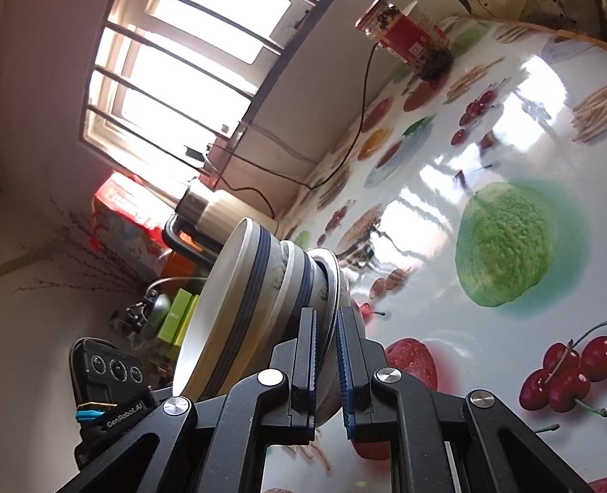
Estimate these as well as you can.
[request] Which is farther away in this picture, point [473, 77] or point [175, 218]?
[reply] point [175, 218]
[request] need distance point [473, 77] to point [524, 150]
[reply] approx. 16.3 centimetres
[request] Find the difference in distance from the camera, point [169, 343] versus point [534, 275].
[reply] approx. 57.8 centimetres
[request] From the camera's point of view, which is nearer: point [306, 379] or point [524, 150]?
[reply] point [306, 379]
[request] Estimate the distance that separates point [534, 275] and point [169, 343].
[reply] approx. 77.8 centimetres
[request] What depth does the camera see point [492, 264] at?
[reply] approx. 15.3 centimetres
